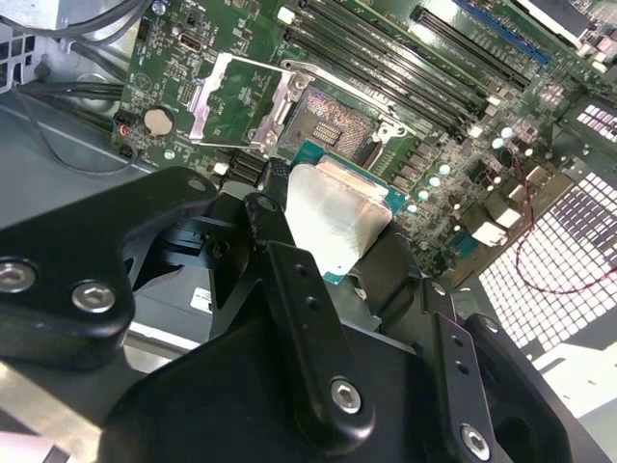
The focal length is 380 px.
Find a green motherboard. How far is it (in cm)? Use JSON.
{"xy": [446, 96], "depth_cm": 26.5}
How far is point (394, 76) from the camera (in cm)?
25.8
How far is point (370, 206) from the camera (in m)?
0.142
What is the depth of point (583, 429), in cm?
8.7
